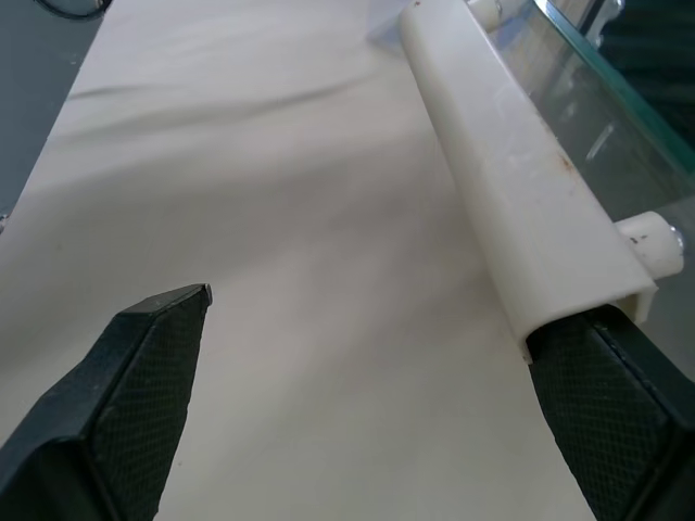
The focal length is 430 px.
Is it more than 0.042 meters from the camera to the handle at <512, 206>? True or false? True.
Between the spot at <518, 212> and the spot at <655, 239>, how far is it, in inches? About 1.1 inches.
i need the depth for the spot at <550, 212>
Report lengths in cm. About 8.2 centimeters.
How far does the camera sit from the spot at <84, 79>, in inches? About 12.6 inches.
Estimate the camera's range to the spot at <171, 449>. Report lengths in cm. About 7.6 centimeters.
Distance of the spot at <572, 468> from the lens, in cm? About 7.4 centimeters.
